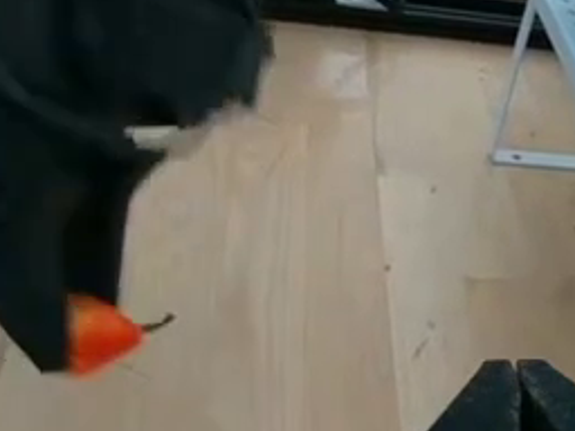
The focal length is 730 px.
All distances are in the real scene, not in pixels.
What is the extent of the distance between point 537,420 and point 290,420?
280mm

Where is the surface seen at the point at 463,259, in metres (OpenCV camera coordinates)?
(0.109, 0.027, 0.439)

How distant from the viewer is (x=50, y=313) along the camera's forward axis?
25.5cm

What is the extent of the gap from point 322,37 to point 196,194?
0.240 meters

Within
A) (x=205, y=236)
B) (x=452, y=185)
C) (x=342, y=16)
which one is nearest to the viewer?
(x=205, y=236)

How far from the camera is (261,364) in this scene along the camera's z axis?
0.375m

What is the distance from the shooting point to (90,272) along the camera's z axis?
28.2cm

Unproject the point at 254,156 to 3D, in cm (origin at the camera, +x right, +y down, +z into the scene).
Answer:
(-1.9, -4.0, 51.1)

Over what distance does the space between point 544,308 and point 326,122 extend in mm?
221

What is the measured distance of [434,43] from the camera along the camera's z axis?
2.151ft

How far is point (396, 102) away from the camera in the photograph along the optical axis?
0.574 metres

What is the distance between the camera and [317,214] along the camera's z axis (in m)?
0.466

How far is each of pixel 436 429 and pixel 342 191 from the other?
1.347ft

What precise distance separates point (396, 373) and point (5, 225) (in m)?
0.211

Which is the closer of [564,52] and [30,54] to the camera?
[30,54]

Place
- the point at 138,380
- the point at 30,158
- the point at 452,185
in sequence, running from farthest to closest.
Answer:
1. the point at 452,185
2. the point at 138,380
3. the point at 30,158

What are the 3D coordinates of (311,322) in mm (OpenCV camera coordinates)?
(14, 58, 396)

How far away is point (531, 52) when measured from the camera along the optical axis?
65.7 cm

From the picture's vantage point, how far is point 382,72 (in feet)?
1.999

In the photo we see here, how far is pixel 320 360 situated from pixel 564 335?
0.141 m

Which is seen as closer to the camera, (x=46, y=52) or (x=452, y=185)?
(x=46, y=52)

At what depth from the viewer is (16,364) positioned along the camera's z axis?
0.373 meters

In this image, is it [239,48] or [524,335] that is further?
[524,335]
